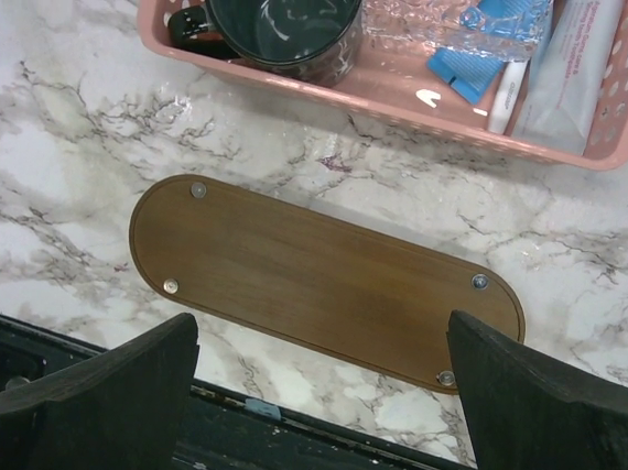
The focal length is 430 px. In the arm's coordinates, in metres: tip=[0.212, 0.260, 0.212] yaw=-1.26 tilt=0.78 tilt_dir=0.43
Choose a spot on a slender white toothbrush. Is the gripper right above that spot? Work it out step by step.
Slender white toothbrush: at (507, 91)
Going straight down, the gripper lands at: (361, 269)
Gap right in the picture ≈ 0.106 m
Gap up in the picture ≈ 0.126 m
Picture right, in the arm's axes = (cos(yaw), sin(yaw)) = (cos(-1.26), sin(-1.26)) = (0.306, -0.952)
Picture up, in the arm's axes = (-sin(yaw), cos(yaw)) = (0.952, 0.306)
Move = gap right · picture right + gap up · picture up = 0.106 · (0.306, -0.952) + 0.126 · (0.952, 0.306) = (0.152, -0.062) m
Target = tip + move = (0.212, 0.260) + (0.152, -0.062) = (0.364, 0.198) m
Length of the move = √(0.152² + (-0.062)²) = 0.164 m
Lined up (within 0.02 m)? 0.164 ≥ 0.02, so no
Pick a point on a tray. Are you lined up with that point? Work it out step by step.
Tray: at (325, 281)
Going straight down, the gripper lands at: (361, 269)
Gap right in the picture ≈ -0.027 m
Gap up in the picture ≈ -0.008 m
Picture right, in the arm's axes = (cos(yaw), sin(yaw)) = (cos(-1.26), sin(-1.26)) = (0.306, -0.952)
Picture up, in the arm's axes = (-sin(yaw), cos(yaw)) = (0.952, 0.306)
Move = gap right · picture right + gap up · picture up = -0.027 · (0.306, -0.952) + (-0.008) · (0.952, 0.306) = (-0.016, 0.023) m
Target = tip + move = (0.212, 0.260) + (-0.016, 0.023) = (0.196, 0.283) m
Length of the move = √((-0.016)² + 0.023²) = 0.028 m
Lined up (within 0.02 m)? 0.028 ≥ 0.02, so no
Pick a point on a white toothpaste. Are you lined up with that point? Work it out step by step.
White toothpaste: at (585, 65)
Going straight down, the gripper lands at: (361, 269)
Gap right in the picture ≈ 0.145 m
Gap up in the picture ≈ 0.130 m
Picture right, in the arm's axes = (cos(yaw), sin(yaw)) = (cos(-1.26), sin(-1.26)) = (0.306, -0.952)
Picture up, in the arm's axes = (-sin(yaw), cos(yaw)) = (0.952, 0.306)
Move = gap right · picture right + gap up · picture up = 0.145 · (0.306, -0.952) + 0.130 · (0.952, 0.306) = (0.168, -0.098) m
Target = tip + move = (0.212, 0.260) + (0.168, -0.098) = (0.380, 0.162) m
Length of the move = √(0.168² + (-0.098)²) = 0.194 m
Lined up (within 0.02 m)? 0.194 ≥ 0.02, so no
